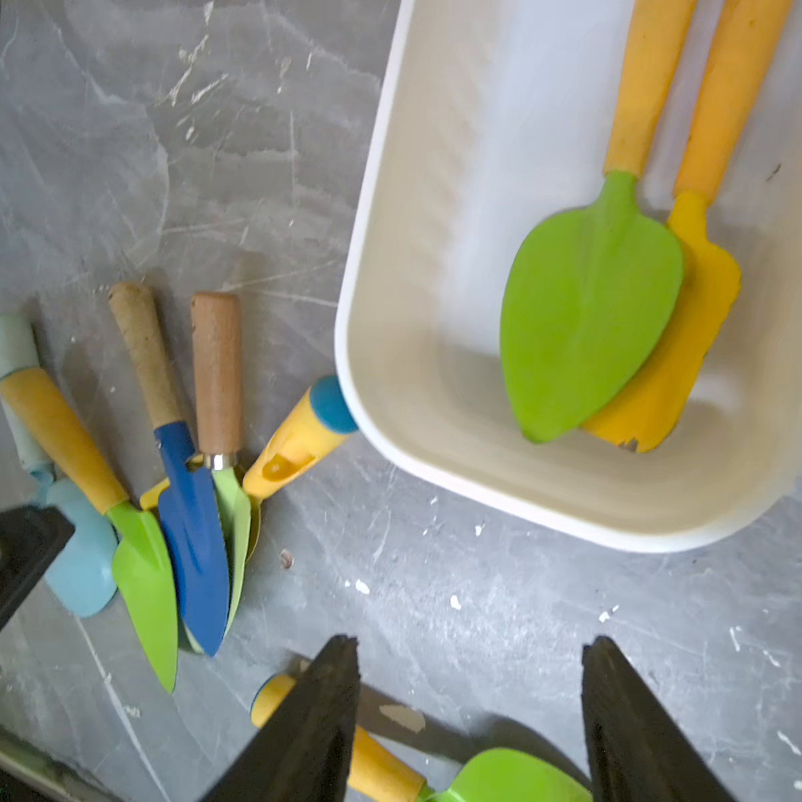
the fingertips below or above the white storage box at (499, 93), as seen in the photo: below
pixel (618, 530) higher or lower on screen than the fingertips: higher
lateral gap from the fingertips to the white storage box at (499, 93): 1.9 centimeters to the right
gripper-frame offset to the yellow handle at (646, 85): 7.5 centimeters to the right, 11.3 centimeters up, 15.2 centimeters forward
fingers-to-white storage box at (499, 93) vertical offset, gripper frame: 11.5 centimeters up
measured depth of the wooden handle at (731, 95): 17.2 centimeters
